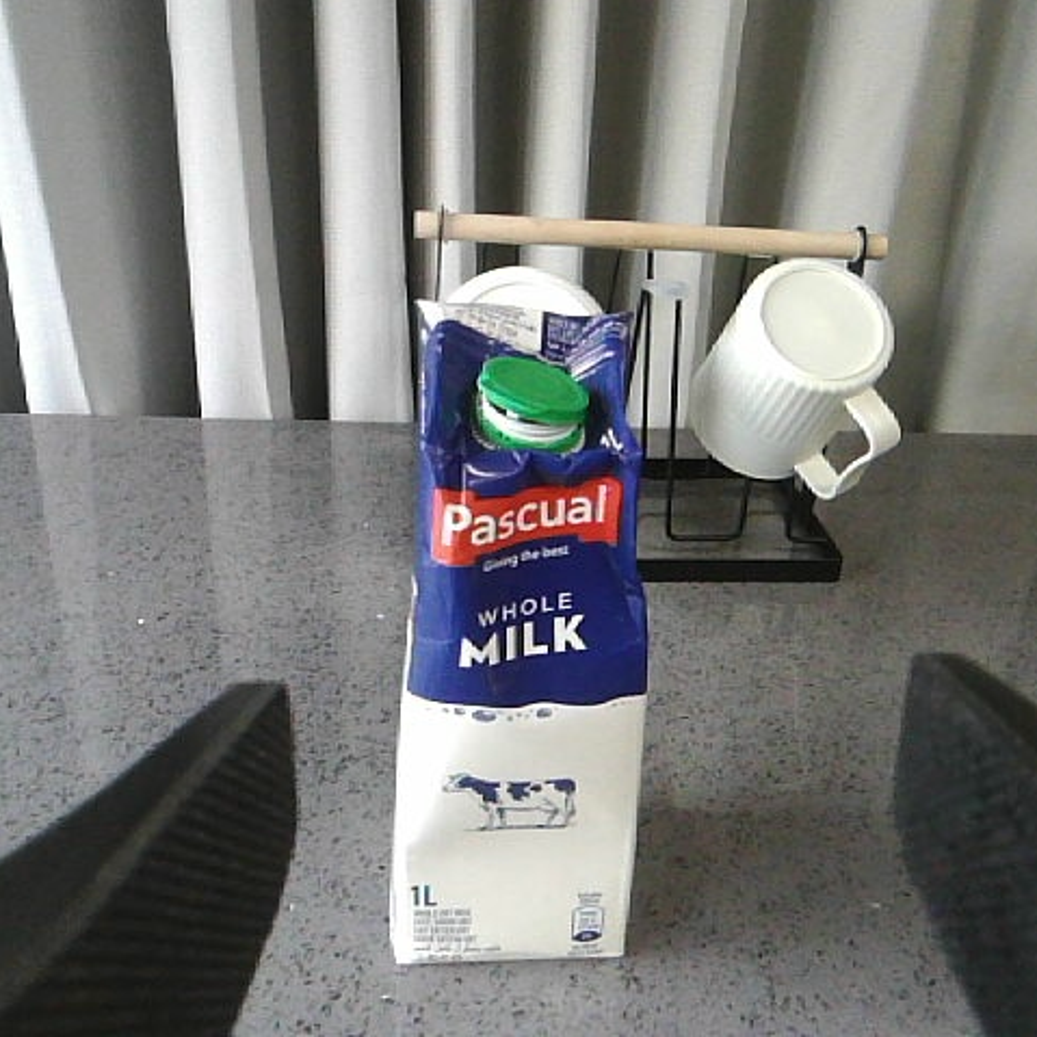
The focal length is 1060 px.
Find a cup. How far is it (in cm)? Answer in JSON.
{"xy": [795, 364], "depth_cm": 49.7}
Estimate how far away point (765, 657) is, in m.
0.513
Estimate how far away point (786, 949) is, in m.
0.361
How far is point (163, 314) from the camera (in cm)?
71.2
